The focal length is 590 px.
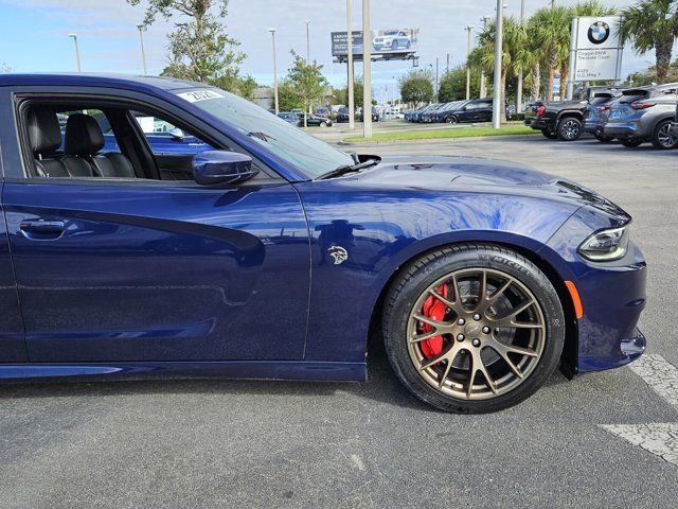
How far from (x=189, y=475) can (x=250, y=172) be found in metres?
1.29

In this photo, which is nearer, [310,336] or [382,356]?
[310,336]

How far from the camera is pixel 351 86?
35250 millimetres

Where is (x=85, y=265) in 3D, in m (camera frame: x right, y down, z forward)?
(-1.11, 0.05, 2.57)

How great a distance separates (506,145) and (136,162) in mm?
16330

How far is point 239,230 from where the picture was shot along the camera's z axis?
2.52 meters

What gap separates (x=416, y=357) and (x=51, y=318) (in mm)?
1668

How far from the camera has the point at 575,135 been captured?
1908 centimetres

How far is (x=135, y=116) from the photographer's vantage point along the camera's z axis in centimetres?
371

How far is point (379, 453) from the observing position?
2.46 m

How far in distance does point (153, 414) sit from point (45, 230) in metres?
0.99

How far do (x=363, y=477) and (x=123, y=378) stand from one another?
1.23 metres

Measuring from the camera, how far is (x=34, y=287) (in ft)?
8.52

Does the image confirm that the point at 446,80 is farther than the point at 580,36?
Yes

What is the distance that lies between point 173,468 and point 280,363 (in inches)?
24.5

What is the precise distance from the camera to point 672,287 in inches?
174

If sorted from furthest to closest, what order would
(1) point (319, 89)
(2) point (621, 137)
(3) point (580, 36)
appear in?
(1) point (319, 89), (3) point (580, 36), (2) point (621, 137)

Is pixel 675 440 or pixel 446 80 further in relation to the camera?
pixel 446 80

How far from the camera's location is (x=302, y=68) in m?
48.0

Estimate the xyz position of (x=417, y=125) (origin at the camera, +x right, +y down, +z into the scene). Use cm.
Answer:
(566, -924, 4203)

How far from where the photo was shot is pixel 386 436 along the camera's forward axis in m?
2.58

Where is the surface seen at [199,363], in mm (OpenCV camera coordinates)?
(-640, 499, 2691)

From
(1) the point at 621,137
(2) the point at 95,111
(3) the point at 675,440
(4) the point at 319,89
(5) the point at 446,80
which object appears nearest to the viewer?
(3) the point at 675,440
